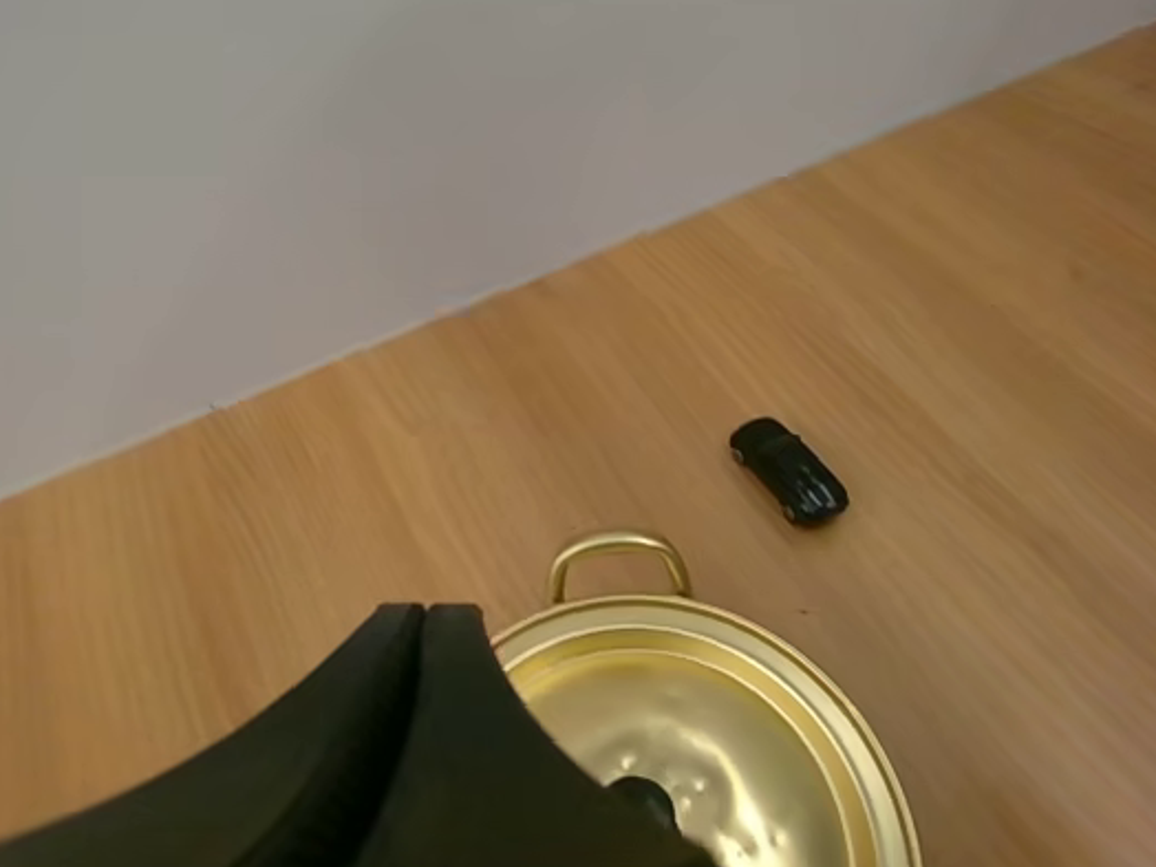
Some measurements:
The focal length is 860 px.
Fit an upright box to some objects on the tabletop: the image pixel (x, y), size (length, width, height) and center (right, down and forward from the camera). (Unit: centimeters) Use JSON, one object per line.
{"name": "black toy car", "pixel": [808, 493], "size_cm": [6.3, 2.8, 2.1], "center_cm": [10.1, 2.1, 42.9]}

